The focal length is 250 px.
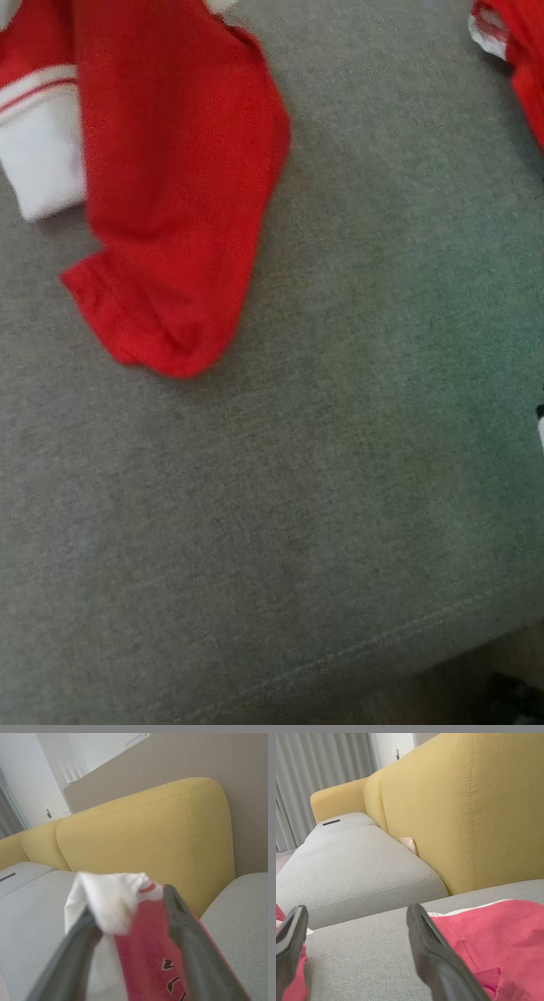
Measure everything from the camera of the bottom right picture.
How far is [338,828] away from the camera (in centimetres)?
164.0

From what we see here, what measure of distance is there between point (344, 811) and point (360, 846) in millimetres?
1928

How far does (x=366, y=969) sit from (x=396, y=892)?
0.36 meters

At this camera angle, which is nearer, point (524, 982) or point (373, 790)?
point (524, 982)

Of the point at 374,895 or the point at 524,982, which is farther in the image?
the point at 374,895

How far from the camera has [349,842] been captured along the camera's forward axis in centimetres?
111.6

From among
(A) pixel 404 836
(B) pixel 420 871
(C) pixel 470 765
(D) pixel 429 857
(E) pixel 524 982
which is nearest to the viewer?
(E) pixel 524 982

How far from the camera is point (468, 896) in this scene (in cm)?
46.5

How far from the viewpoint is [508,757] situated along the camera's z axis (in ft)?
1.80

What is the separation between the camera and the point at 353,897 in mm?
612

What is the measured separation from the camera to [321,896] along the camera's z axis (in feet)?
2.03

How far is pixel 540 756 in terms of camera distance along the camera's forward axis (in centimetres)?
55.9

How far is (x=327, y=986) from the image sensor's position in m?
0.26

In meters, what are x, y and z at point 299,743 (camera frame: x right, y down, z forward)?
(-1.489, -1.702, 3.274)

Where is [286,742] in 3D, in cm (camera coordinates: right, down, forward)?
(-165.6, -170.6, 322.3)

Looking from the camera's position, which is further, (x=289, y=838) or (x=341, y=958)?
(x=289, y=838)

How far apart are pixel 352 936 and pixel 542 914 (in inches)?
9.63

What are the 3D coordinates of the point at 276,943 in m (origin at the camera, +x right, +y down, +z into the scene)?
(-0.050, 0.029, 0.083)

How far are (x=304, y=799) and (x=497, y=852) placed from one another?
136.15 inches

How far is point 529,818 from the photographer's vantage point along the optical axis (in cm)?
59.0

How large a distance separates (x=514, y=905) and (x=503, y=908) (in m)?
0.02

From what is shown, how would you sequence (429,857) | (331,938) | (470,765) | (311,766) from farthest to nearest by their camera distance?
(311,766), (429,857), (470,765), (331,938)

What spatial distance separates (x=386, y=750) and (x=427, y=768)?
2.16 m
